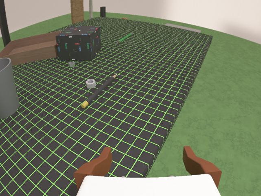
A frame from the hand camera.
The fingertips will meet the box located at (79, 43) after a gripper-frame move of 7 inches to the left, 5 inches up and 11 inches forward.
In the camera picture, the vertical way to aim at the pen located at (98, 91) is up.
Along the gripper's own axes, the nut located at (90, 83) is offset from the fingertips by 4 inches to the left, 2 inches up and 7 inches forward.
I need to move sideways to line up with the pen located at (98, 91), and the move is 4 inches to the left.
